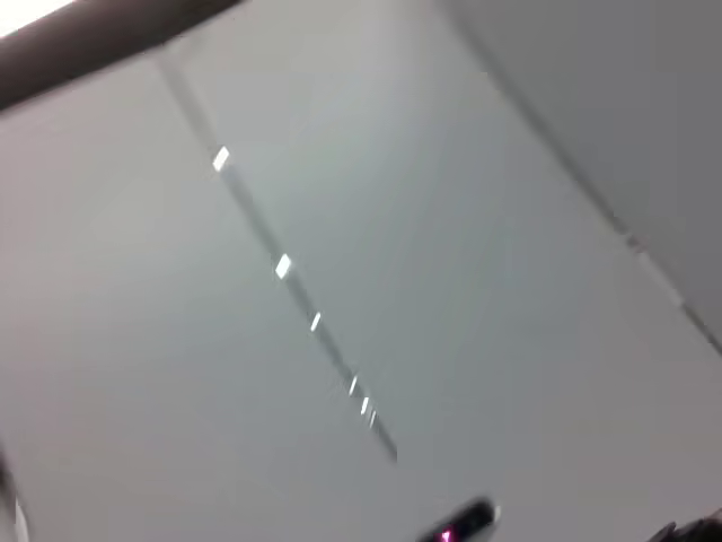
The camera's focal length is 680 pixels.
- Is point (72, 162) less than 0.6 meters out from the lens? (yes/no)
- no
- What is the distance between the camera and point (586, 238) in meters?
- Estimated at 0.927 meters.
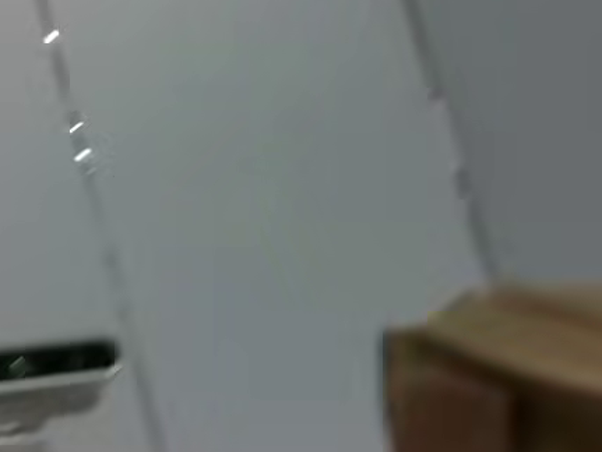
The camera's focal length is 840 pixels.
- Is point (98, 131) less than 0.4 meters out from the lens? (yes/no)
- no
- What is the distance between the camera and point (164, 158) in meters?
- Estimated at 0.898 meters.
